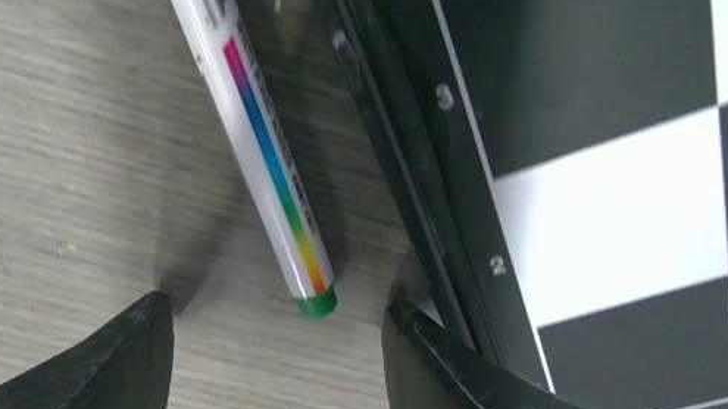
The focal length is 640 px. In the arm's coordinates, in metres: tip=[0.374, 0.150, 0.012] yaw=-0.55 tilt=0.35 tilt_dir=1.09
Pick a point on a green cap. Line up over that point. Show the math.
Green cap: at (316, 306)
Spot straight below the gripper: (276, 311)
Error right in the picture ≈ 0.009 m
Error up in the picture ≈ 0.008 m
Picture right, in the arm's axes = (cos(yaw), sin(yaw)) = (cos(-0.55), sin(-0.55)) = (0.853, -0.523)
Picture up, in the arm's axes = (-sin(yaw), cos(yaw)) = (0.523, 0.853)
Move = error right * picture right + error up * picture up = 0.009 * (0.853, -0.523) + 0.008 * (0.523, 0.853) = (0.012, 0.002) m
Target = tip + move = (0.374, 0.150) + (0.012, 0.002) = (0.386, 0.152) m
Length of the move = sqrt(0.012^2 + 0.002^2) = 0.012 m
Lined up before the move (within 0.02 m)? 0.012 < 0.02, so yes
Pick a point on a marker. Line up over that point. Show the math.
Marker: at (234, 90)
Spot straight below the gripper: (276, 311)
Error right in the picture ≈ -0.007 m
Error up in the picture ≈ 0.057 m
Picture right, in the arm's axes = (cos(yaw), sin(yaw)) = (cos(-0.55), sin(-0.55)) = (0.853, -0.523)
Picture up, in the arm's axes = (-sin(yaw), cos(yaw)) = (0.523, 0.853)
Move = error right * picture right + error up * picture up = -0.007 * (0.853, -0.523) + 0.057 * (0.523, 0.853) = (0.024, 0.052) m
Target = tip + move = (0.374, 0.150) + (0.024, 0.052) = (0.398, 0.202) m
Length of the move = sqrt(0.024^2 + 0.052^2) = 0.057 m
Lined up before the move (within 0.02 m)? 0.057 >= 0.02, so no
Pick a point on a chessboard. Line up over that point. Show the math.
Chessboard: at (680, 15)
Spot straight below the gripper: (276, 311)
Error right in the picture ≈ 0.061 m
Error up in the picture ≈ 0.073 m
Picture right, in the arm's axes = (cos(yaw), sin(yaw)) = (cos(-0.55), sin(-0.55)) = (0.853, -0.523)
Picture up, in the arm's axes = (-sin(yaw), cos(yaw)) = (0.523, 0.853)
Move = error right * picture right + error up * picture up = 0.061 * (0.853, -0.523) + 0.073 * (0.523, 0.853) = (0.090, 0.030) m
Target = tip + move = (0.374, 0.150) + (0.090, 0.030) = (0.464, 0.180) m
Length of the move = sqrt(0.090^2 + 0.030^2) = 0.095 m
Lined up before the move (within 0.02 m)? 0.095 >= 0.02, so no
